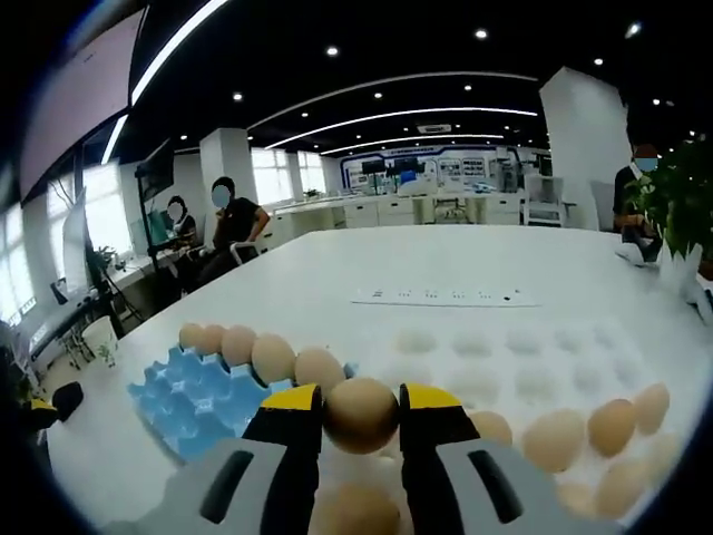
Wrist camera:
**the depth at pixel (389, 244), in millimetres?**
661 millimetres

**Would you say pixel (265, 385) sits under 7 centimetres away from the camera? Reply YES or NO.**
NO

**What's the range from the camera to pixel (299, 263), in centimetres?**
60.6 centimetres

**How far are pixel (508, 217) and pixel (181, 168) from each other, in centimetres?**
564.0 centimetres

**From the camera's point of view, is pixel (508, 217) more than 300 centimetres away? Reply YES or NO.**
NO

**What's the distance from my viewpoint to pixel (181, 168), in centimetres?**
340.2 centimetres

